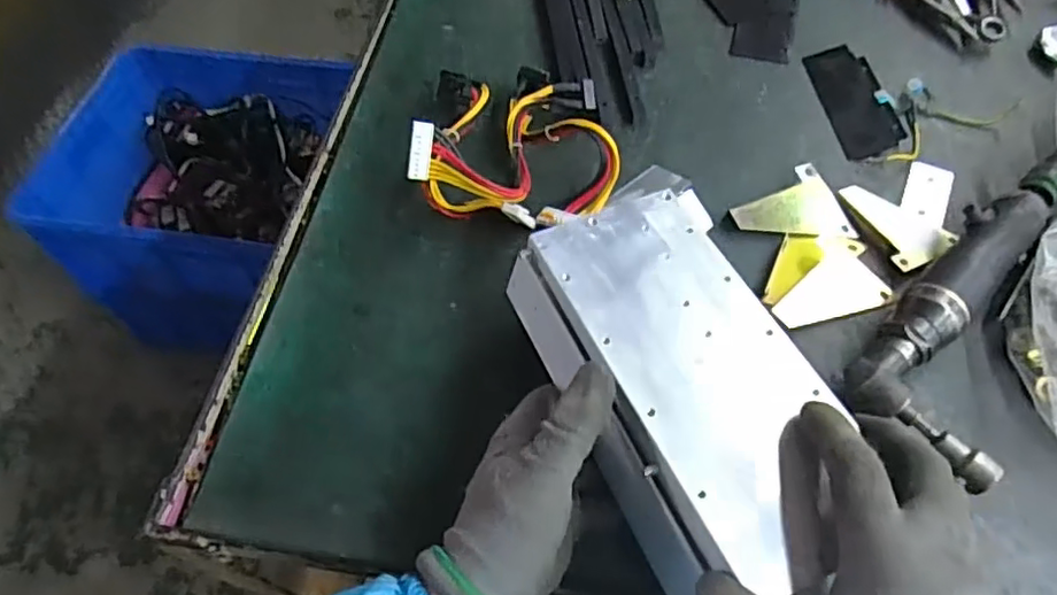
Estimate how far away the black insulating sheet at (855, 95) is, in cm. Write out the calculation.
Edge pixels: (829, 48), (880, 155)
Real span ≈ 9.9 cm
Apparent span = √((880 − 829)² + (155 − 48)²) = 119 px
Focal length ≈ 690 px
Depth = focal length × real span / apparent span = 690 × 9.9 / 119 = 57.4 cm
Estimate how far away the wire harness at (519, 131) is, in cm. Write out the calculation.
Edge pixels: (409, 152), (620, 152)
Real span ≈ 16.2 cm
Apparent span = 620 − 409 = 211 px
Depth = focal length × real span / apparent span = 690 × 16.2 / 211 = 53.0 cm
